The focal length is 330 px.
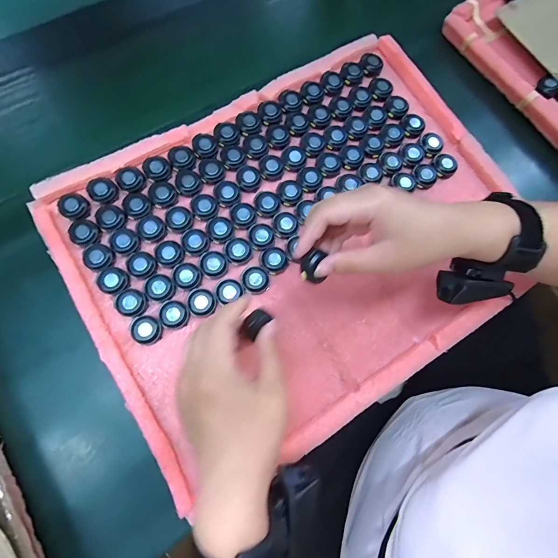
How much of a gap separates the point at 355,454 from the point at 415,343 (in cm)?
78.4

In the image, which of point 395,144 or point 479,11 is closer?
point 395,144

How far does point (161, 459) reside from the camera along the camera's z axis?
0.313 metres

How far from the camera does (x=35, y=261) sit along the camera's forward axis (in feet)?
1.195

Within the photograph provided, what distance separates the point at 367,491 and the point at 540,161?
48.9 cm

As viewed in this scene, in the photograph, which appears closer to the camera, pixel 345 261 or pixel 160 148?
pixel 345 261

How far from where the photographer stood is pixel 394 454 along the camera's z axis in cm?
38.1

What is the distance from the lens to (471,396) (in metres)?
0.400

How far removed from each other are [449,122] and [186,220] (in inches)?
13.62

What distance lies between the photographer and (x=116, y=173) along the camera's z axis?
1.224 ft

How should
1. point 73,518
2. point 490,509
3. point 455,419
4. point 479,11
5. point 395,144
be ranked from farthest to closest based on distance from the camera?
point 479,11 → point 395,144 → point 455,419 → point 73,518 → point 490,509

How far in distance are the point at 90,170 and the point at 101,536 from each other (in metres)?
0.370

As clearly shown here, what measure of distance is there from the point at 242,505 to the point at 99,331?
0.707 feet

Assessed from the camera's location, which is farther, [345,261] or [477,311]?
[477,311]

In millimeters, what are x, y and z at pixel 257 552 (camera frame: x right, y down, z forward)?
(-14, 176, 215)

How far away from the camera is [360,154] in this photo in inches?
15.83

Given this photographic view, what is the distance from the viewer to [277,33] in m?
0.869

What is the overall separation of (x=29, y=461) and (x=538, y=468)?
434mm

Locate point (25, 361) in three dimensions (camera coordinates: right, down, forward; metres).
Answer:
(-0.259, 0.084, 0.340)

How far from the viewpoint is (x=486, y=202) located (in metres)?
0.282

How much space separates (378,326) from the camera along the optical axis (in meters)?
0.364

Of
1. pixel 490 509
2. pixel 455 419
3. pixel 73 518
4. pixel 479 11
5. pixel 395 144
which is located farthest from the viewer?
pixel 479 11

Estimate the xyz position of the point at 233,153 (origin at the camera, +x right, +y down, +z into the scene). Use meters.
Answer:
(-0.052, -0.145, 0.385)
